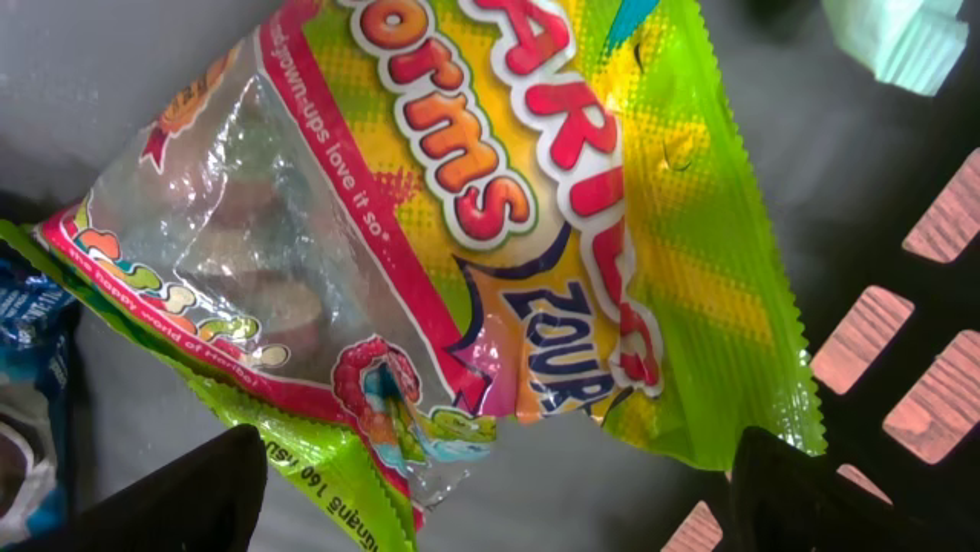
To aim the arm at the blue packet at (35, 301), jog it 111 mm to the left and 14 mm up.
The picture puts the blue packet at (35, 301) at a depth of 120 mm.
